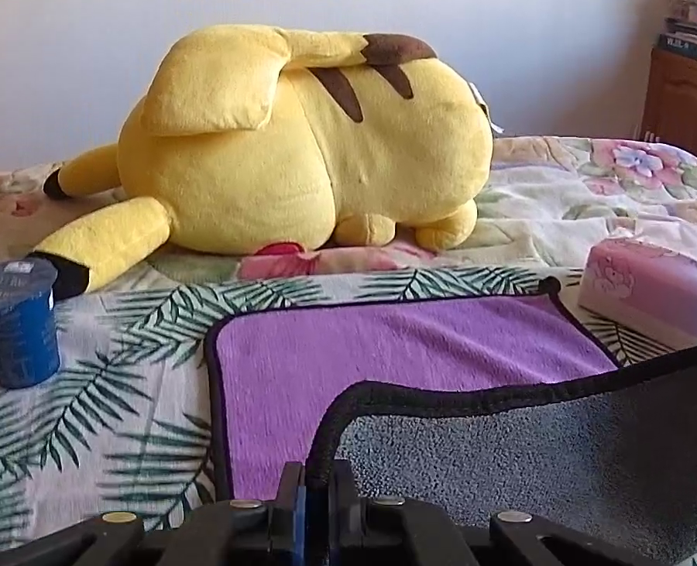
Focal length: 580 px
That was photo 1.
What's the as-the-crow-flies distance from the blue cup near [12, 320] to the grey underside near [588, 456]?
301mm
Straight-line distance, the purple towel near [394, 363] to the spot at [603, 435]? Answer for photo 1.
188mm
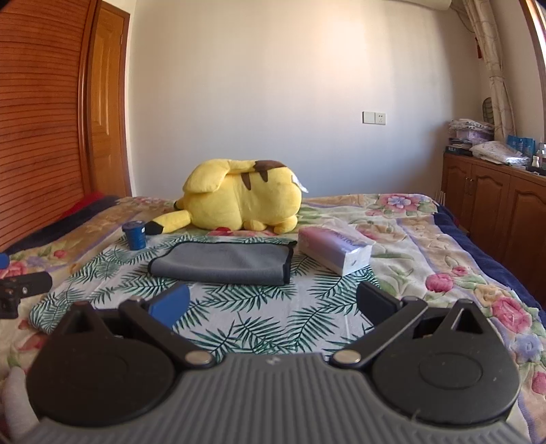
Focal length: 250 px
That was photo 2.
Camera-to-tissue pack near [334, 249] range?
478mm
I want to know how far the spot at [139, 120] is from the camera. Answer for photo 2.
1677mm
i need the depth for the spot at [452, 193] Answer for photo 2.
1419mm
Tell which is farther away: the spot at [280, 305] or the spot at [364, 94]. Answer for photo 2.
The spot at [364, 94]
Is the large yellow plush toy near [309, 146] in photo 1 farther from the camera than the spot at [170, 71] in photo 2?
Nope
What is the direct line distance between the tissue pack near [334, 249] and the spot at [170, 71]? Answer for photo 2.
1823mm
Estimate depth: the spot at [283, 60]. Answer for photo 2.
1448mm
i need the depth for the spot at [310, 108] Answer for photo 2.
1544mm
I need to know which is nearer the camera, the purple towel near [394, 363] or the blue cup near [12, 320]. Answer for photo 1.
The blue cup
